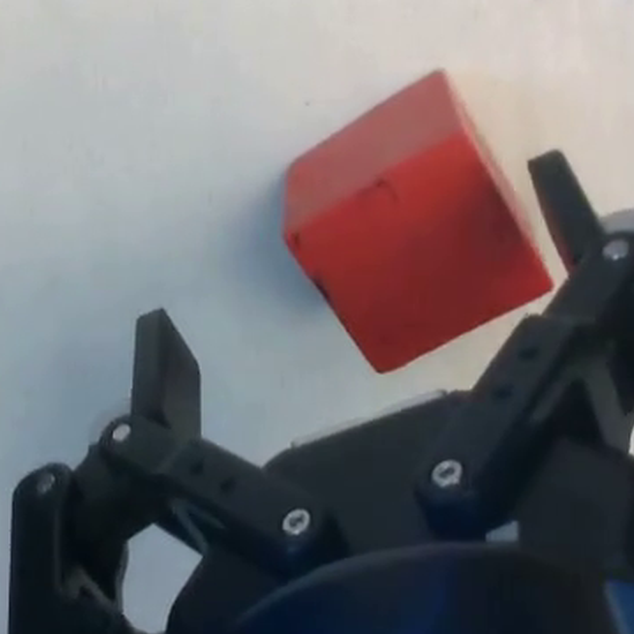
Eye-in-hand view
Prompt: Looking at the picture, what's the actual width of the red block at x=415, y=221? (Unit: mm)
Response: roughly 50 millimetres

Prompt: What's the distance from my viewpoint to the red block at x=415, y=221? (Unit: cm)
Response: Approximately 25.4 centimetres.

